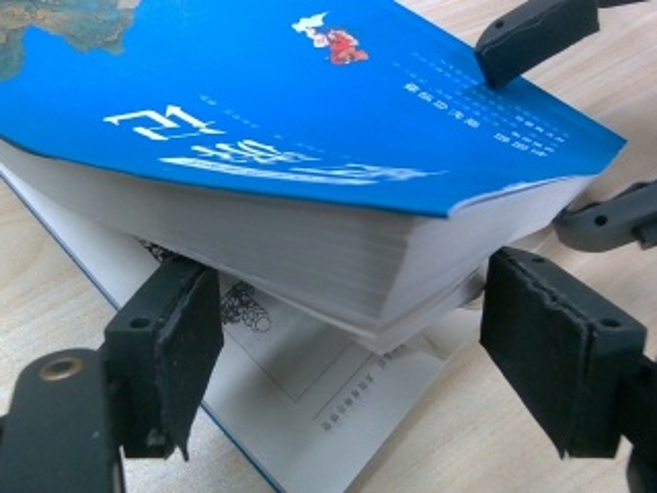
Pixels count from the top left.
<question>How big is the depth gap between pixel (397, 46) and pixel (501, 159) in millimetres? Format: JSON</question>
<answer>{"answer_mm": 35}</answer>
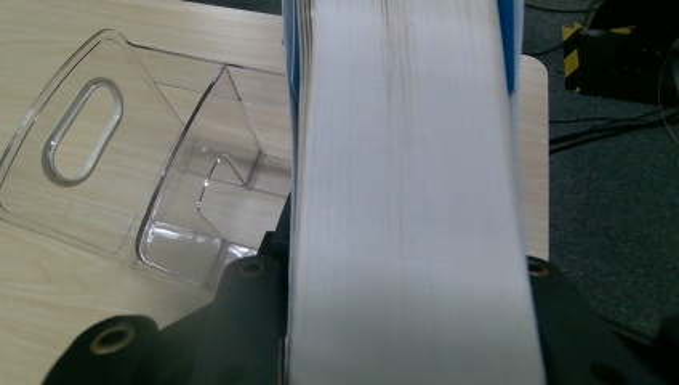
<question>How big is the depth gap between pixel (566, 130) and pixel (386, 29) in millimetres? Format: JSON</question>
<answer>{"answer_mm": 1113}</answer>
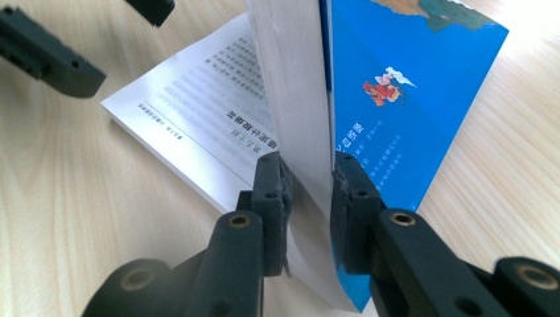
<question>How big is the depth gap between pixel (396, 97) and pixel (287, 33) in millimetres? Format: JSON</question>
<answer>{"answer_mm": 125}</answer>
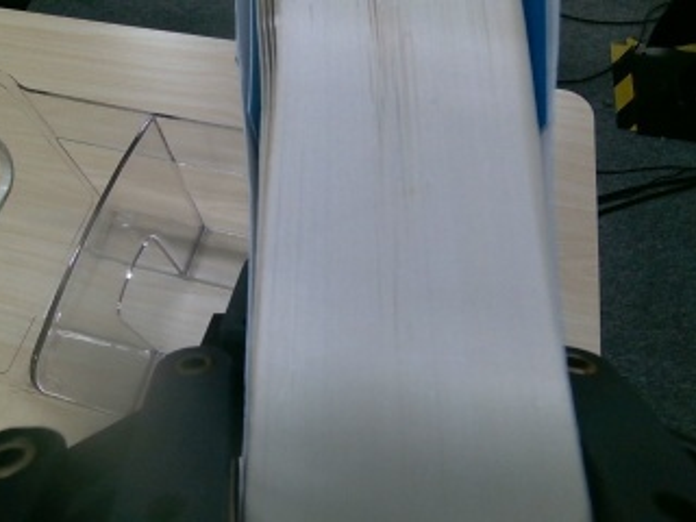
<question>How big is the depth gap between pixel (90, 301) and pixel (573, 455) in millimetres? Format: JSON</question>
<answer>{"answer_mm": 150}</answer>
